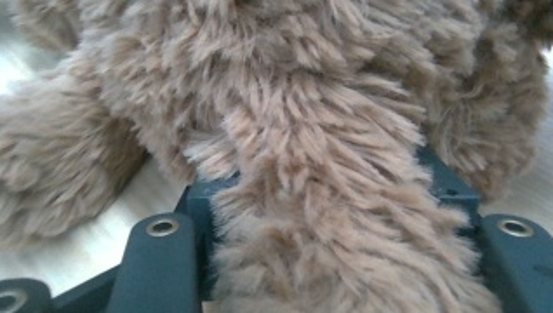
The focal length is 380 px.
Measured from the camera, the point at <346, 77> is 73 mm away.
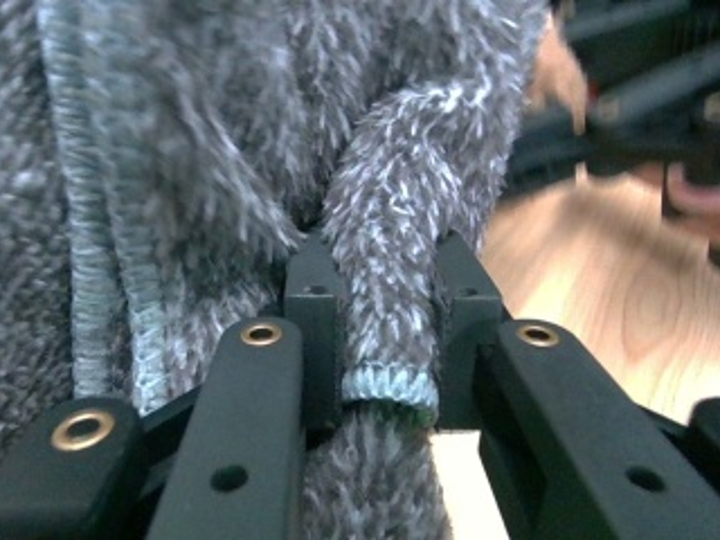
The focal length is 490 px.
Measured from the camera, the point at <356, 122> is 107 mm away.
